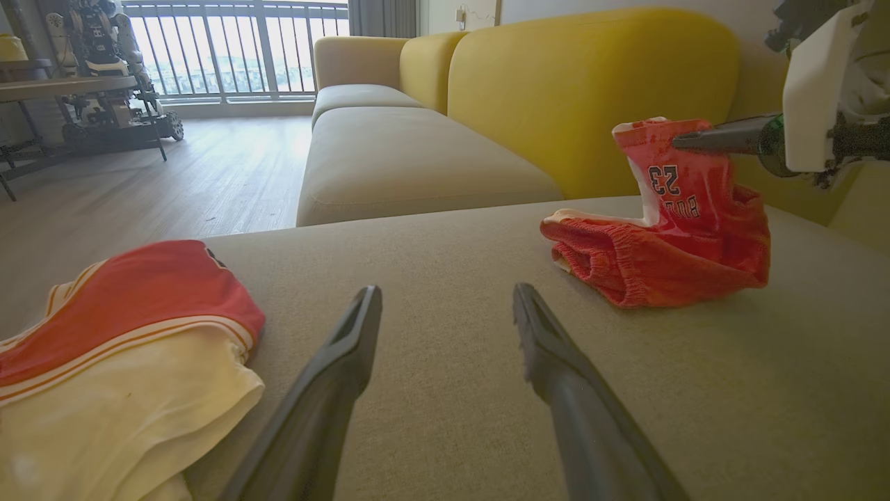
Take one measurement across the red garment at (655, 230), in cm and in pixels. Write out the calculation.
Real size ≈ 16.7 cm
Opposite edges: (631, 124), (672, 306)
Size in the image = √((672 - 631)² + (306 - 124)²) = 187 px
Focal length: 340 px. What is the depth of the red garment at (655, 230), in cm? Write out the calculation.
Distance = focal length · real size / size in the image = 340 · 16.7 / 187 = 30.4 cm
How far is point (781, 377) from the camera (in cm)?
24.9
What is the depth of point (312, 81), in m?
3.512
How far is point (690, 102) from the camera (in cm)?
67.9
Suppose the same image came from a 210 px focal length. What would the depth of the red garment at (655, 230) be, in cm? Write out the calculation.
Distance = focal length · real size / size in the image = 210 · 16.7 / 187 = 18.8 cm
